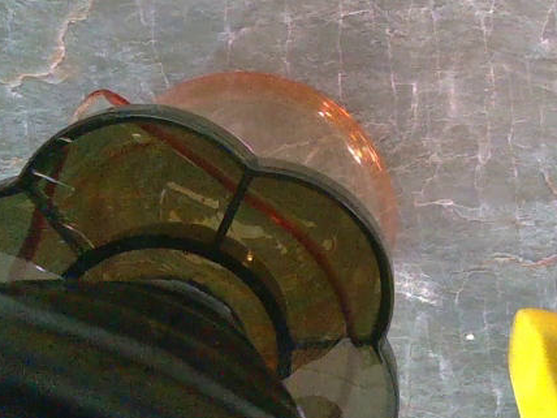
How far sideways must you move the gripper to be aligned with the pink server at column 312, row 141? I need it in centimeters. Answer: 1.1 cm to the left to line up with the pink server at column 312, row 141.
Estimate how far from the lens the pink server at column 312, row 141 is. I need it in centimeters. Answer: Around 18.3 cm.
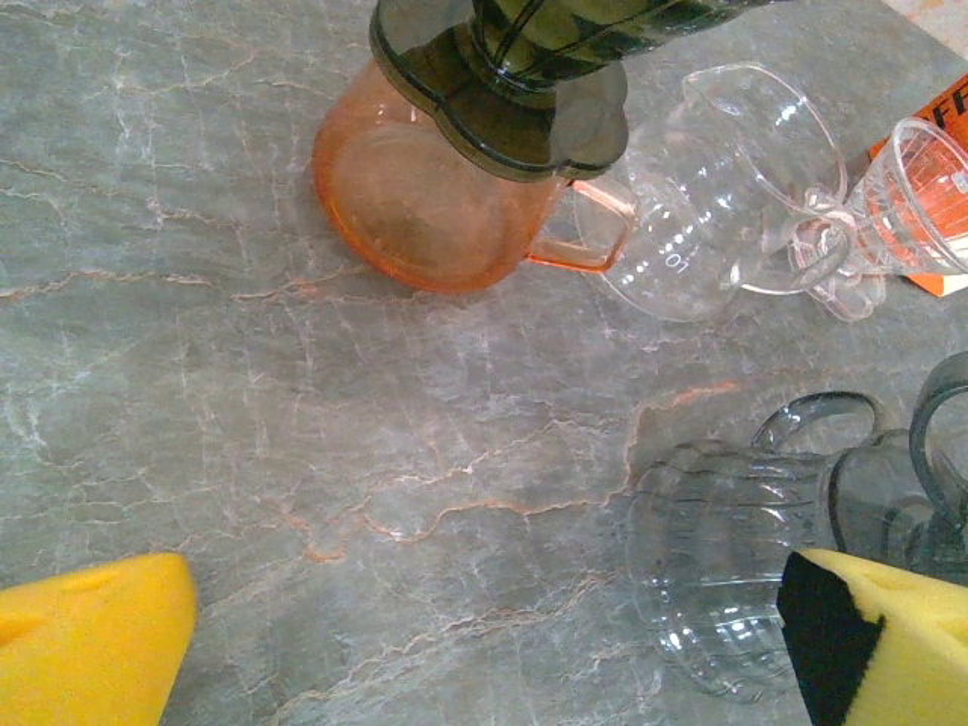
How far sideways must you move the gripper to be aligned with the dark dripper at column 515, row 76? I need it in centimeters. Answer: 0.9 cm to the right to line up with the dark dripper at column 515, row 76.
Estimate how far from the lens the dark dripper at column 515, row 76 is. I need it in centimeters. Answer: Around 18.3 cm.
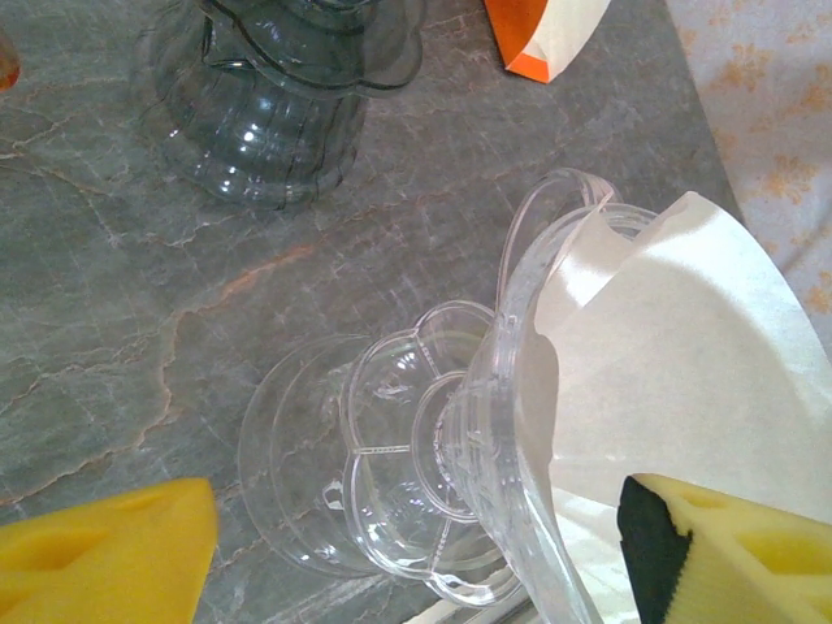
How far sideways must you move the gripper to be aligned with the filter at column 676, row 377? I need it in centimeters. Answer: 7.4 cm to the right to line up with the filter at column 676, row 377.
Estimate how far from the lens the filter at column 676, row 377 is. I need it in centimeters. Answer: Around 14.5 cm.
